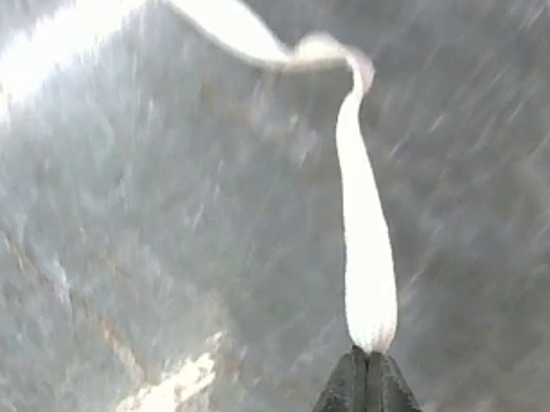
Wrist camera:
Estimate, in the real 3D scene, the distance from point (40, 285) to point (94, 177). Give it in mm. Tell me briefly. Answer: Point (94, 177) lies at a distance from point (40, 285) of about 37 millimetres.
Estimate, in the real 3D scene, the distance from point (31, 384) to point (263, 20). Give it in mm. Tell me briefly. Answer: Point (263, 20) lies at a distance from point (31, 384) of about 130 millimetres.
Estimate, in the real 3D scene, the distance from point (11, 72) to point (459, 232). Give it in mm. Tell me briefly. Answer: Point (459, 232) lies at a distance from point (11, 72) of about 139 millimetres.
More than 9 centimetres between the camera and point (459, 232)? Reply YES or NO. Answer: YES
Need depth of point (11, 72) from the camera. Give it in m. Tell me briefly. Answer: The distance from the camera to point (11, 72) is 0.217 metres.
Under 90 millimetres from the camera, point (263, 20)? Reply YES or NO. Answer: NO
